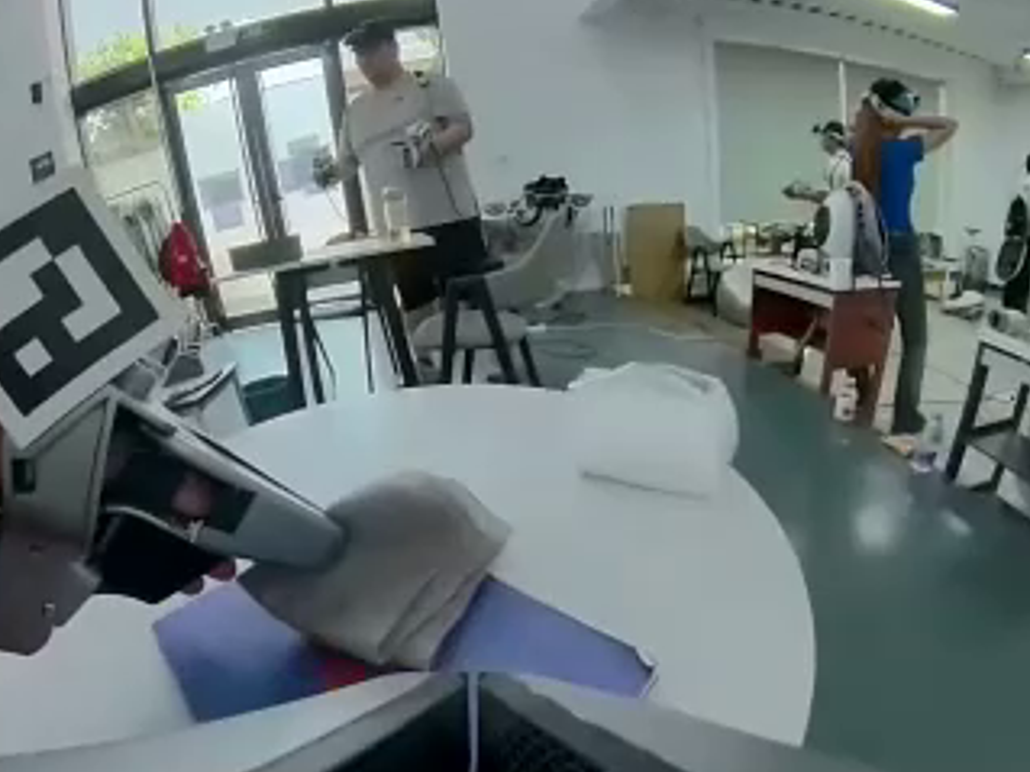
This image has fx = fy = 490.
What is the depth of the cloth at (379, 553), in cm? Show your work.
Physical size ≈ 9.5 cm
Endpoints: (321, 644), (429, 476)
Apparent size = √((429 − 321)² + (644 − 476)²) = 200 px
Depth = focal length × physical size ÷ apparent size = 490 × 9.5 ÷ 200 = 23.3 cm
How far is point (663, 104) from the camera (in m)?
3.348
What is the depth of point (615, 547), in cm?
25.9
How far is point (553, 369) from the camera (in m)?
2.463
